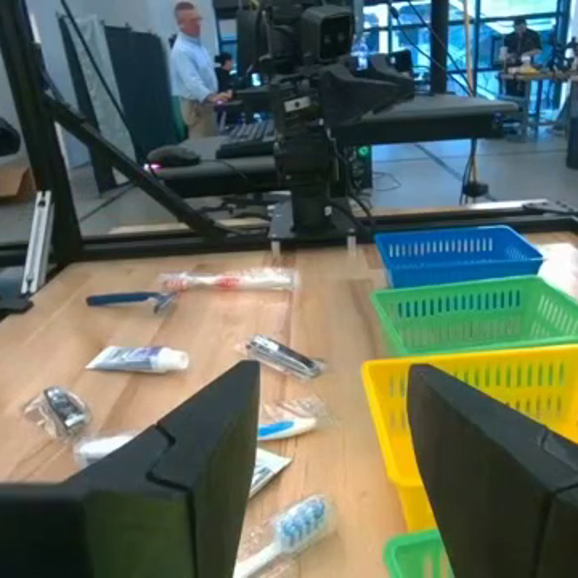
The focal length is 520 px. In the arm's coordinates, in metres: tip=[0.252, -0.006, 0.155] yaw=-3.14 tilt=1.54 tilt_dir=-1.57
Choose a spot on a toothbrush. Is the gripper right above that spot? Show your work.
Toothbrush: pixel (304, 524)
Going straight down, the gripper lands: below the picture
Offset right in the picture ~ -0.017 m
Offset up in the picture ~ 0.114 m
Picture right, in the arm's axes = (cos(yaw), sin(yaw)) = (cos(-3.14), sin(-3.14)) = (-1.000, -0.002)
Picture up, in the arm's axes = (-sin(yaw), cos(yaw)) = (0.002, -1.000)
Move = offset right * picture right + offset up * picture up = -0.017 * (-1.000, -0.002) + 0.114 * (0.002, -1.000) = (0.017, -0.114) m
Target = tip + move = (0.252, -0.006) + (0.017, -0.114) = (0.269, -0.120) m
Distance to move = sqrt(0.017**2 + (-0.114)**2) = 0.115 m
Lined up (within 0.02 m)? 0.115 >= 0.02, so no
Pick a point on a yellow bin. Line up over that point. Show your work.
Yellow bin: pixel (561, 384)
Going straight down, the gripper lands: below the picture
Offset right in the picture ~ 0.155 m
Offset up in the picture ~ 0.198 m
Picture right, in the arm's axes = (cos(yaw), sin(yaw)) = (cos(-3.14), sin(-3.14)) = (-1.000, -0.002)
Picture up, in the arm's axes = (-sin(yaw), cos(yaw)) = (0.002, -1.000)
Move = offset right * picture right + offset up * picture up = 0.155 * (-1.000, -0.002) + 0.198 * (0.002, -1.000) = (-0.155, -0.198) m
Target = tip + move = (0.252, -0.006) + (-0.155, -0.198) = (0.097, -0.204) m
Distance to move = sqrt((-0.155)**2 + (-0.198)**2) = 0.251 m
Lined up to begin with (within 0.02 m)? 0.251 >= 0.02, so no
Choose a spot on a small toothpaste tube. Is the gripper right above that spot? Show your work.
Small toothpaste tube: pixel (150, 360)
Going straight down, the gripper lands: below the picture
Offset right in the picture ~ -0.147 m
Offset up in the picture ~ 0.299 m
Picture right, in the arm's axes = (cos(yaw), sin(yaw)) = (cos(-3.14), sin(-3.14)) = (-1.000, -0.002)
Picture up, in the arm's axes = (-sin(yaw), cos(yaw)) = (0.002, -1.000)
Move = offset right * picture right + offset up * picture up = -0.147 * (-1.000, -0.002) + 0.299 * (0.002, -1.000) = (0.148, -0.299) m
Target = tip + move = (0.252, -0.006) + (0.148, -0.299) = (0.400, -0.305) m
Distance to move = sqrt(0.148**2 + (-0.299)**2) = 0.334 m
Lined up (within 0.02 m)? 0.334 >= 0.02, so no
